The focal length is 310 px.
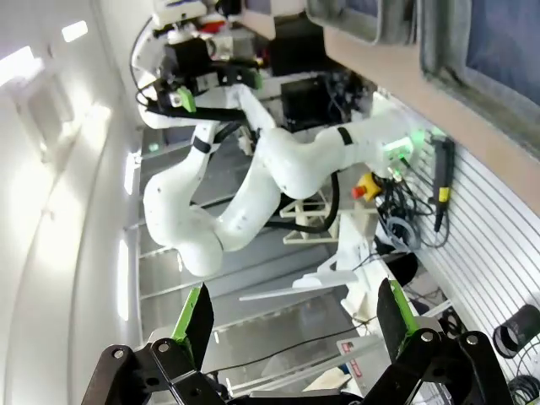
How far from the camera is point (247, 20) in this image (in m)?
1.781

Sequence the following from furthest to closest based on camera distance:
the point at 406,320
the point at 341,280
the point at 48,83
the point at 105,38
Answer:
1. the point at 105,38
2. the point at 48,83
3. the point at 341,280
4. the point at 406,320

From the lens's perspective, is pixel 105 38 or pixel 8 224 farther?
pixel 105 38

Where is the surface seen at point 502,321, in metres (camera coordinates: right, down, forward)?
(0.569, 0.265, 0.554)

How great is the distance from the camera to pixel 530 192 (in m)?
0.311

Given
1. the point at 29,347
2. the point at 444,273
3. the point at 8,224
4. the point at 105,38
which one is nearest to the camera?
the point at 444,273

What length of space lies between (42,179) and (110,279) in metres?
1.171

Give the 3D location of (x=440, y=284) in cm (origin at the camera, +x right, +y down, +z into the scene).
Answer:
(52.0, 21.7, 80.3)

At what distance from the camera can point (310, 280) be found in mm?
942

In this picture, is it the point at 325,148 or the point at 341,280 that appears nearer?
the point at 325,148

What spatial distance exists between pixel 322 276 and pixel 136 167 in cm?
448.0

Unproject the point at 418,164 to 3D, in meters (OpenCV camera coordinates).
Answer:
(0.404, -0.127, 0.751)

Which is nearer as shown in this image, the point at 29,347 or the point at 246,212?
the point at 246,212

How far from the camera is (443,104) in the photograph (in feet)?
1.436

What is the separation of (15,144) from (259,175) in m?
2.000

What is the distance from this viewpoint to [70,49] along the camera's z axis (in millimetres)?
2873

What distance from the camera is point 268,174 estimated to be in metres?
0.765

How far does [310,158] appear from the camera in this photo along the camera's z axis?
702 millimetres

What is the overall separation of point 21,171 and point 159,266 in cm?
200.4

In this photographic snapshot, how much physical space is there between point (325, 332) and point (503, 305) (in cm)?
265.8

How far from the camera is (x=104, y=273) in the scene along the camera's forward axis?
8.420 feet

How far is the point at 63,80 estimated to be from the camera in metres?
2.625

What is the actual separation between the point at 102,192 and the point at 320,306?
2.686 m
